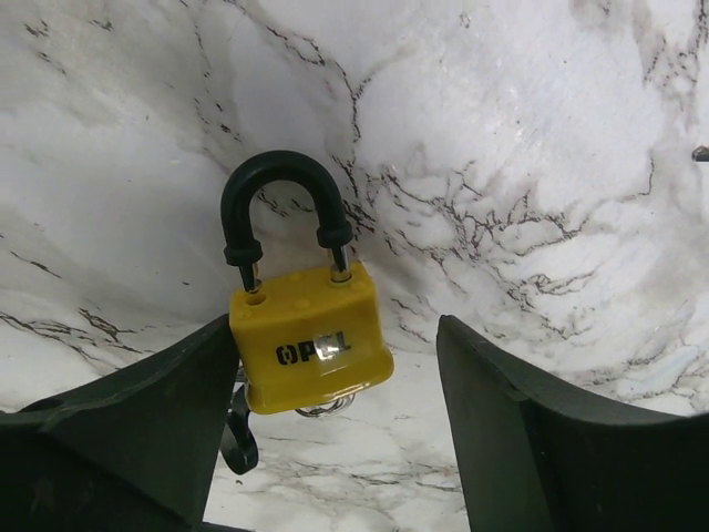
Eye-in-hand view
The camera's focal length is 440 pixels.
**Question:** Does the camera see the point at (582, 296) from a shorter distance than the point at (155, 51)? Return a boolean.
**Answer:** False

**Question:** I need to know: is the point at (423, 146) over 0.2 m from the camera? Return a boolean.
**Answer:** False

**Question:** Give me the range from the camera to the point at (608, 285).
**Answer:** 0.175 m.

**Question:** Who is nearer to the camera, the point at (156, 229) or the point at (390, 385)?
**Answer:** The point at (156, 229).

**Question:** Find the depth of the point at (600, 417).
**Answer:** 0.065 m.

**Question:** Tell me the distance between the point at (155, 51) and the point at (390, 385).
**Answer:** 0.145 m.

